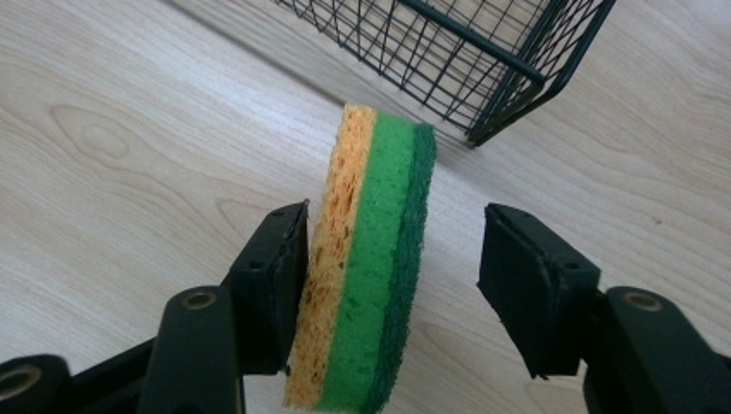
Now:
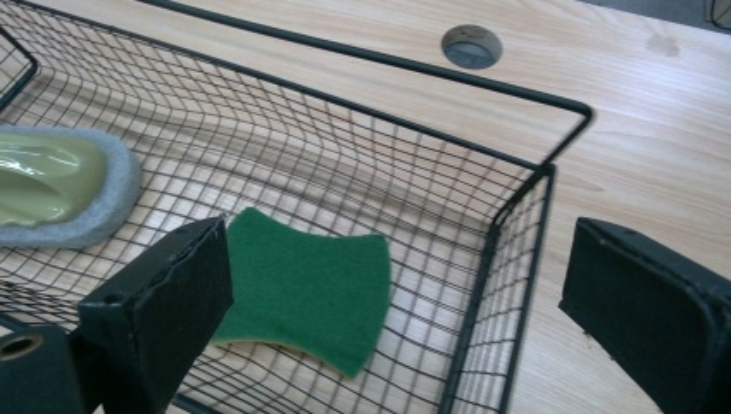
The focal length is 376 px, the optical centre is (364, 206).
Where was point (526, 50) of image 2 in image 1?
out of view
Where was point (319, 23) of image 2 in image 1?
out of view
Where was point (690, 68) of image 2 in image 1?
out of view
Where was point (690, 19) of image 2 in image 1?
out of view
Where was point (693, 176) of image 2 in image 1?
out of view
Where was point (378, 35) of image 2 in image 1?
out of view
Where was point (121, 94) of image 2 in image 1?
out of view
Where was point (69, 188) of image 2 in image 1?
out of view
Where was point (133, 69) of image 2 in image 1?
out of view
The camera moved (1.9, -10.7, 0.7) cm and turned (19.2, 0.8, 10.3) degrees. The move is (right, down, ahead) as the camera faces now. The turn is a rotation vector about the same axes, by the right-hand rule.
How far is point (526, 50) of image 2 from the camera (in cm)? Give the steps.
Same point in image 1: out of view, so can't triangulate
Estimated depth ≈ 30.0 cm
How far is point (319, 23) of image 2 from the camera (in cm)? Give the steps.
Same point in image 1: out of view, so can't triangulate
Estimated depth ≈ 31.5 cm
